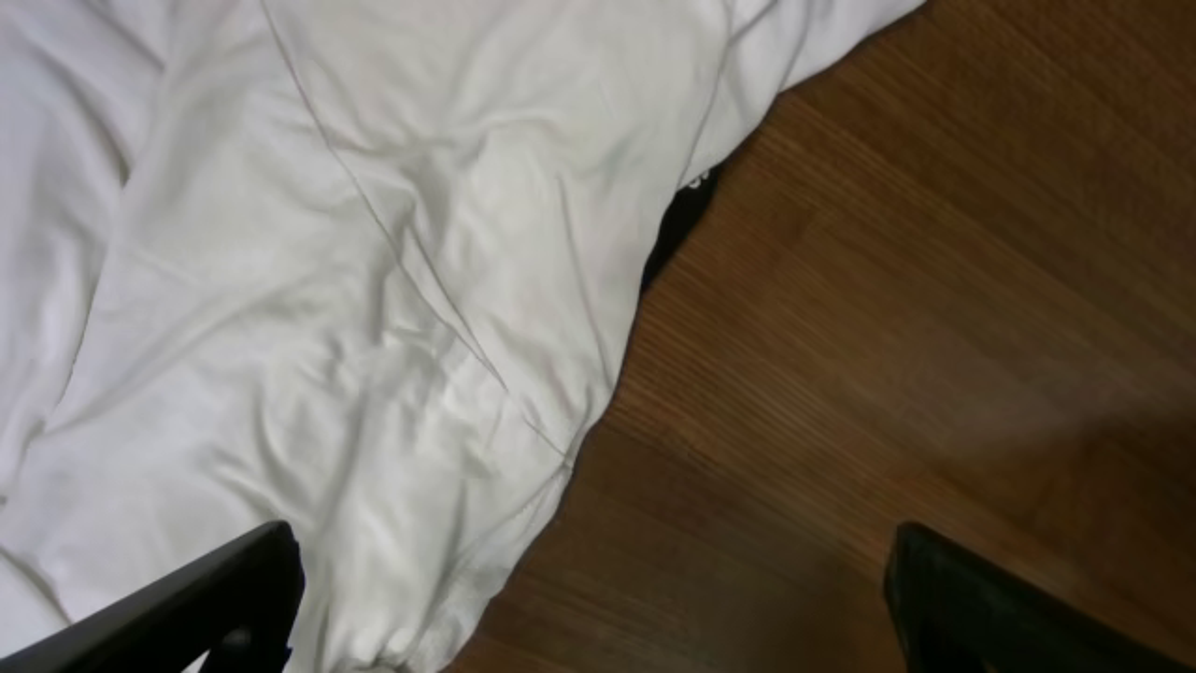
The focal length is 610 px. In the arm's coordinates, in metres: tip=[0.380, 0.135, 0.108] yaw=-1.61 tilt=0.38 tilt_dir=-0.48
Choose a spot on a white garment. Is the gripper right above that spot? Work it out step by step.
White garment: pixel (339, 189)
Going straight down, the gripper lands at: (540, 405)
Error right in the image ≈ -0.056 m
Error up in the image ≈ 0.065 m
Image right, in the arm's axes = (cos(yaw), sin(yaw)) = (cos(-1.61), sin(-1.61)) = (-0.039, -0.999)
Image up, in the arm's axes = (-sin(yaw), cos(yaw)) = (0.999, -0.039)
Move = error right * image right + error up * image up = -0.056 * (-0.039, -0.999) + 0.065 * (0.999, -0.039) = (0.067, 0.053) m
Target = tip + move = (0.380, 0.135) + (0.067, 0.053) = (0.447, 0.188) m
Distance to move = sqrt(0.067^2 + 0.053^2) = 0.085 m
Lined up (within 0.02 m)? 0.085 >= 0.02, so no
